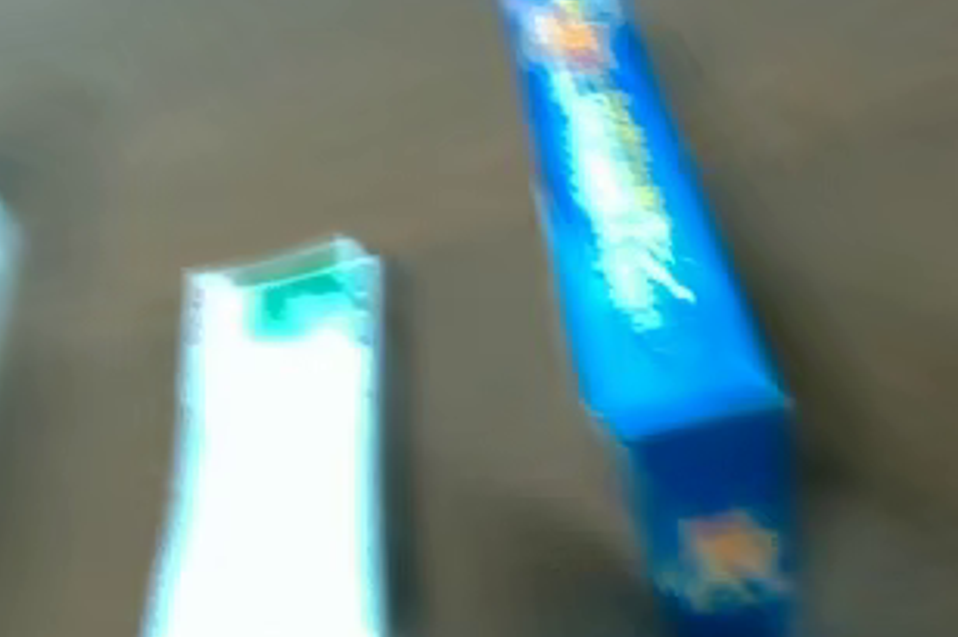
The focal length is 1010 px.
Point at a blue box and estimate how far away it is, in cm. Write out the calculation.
Pixel: (682, 393)
Edge pixels: (559, 302), (715, 242)
Span in the image = √((715 − 559)² + (302 − 242)²) = 167 px
True span ≈ 2.6 cm
Depth = focal length × true span / span in the image = 1010 × 2.6 / 167 = 15.7 cm
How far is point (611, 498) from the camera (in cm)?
25.1
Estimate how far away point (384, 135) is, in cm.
36.4
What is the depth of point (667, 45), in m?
0.356
